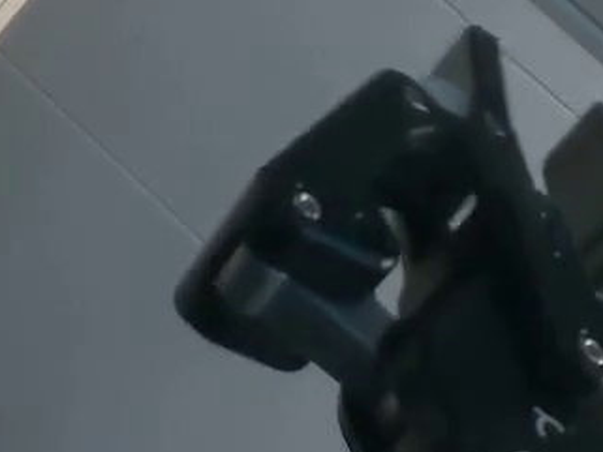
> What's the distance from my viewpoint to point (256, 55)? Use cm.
The range from the camera to point (256, 55) is 138.6 centimeters.
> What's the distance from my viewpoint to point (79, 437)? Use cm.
The range from the camera to point (79, 437) is 148.4 centimeters.
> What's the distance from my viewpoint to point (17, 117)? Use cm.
The range from the camera to point (17, 117) is 149.2 centimeters.
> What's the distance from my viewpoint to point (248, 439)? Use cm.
The range from the camera to point (248, 439) is 141.3 centimeters.
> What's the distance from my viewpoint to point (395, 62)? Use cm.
The range from the camera to point (395, 62) is 133.4 centimeters.
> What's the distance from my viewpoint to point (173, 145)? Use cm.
The range from the camera to point (173, 145) is 142.4 centimeters.
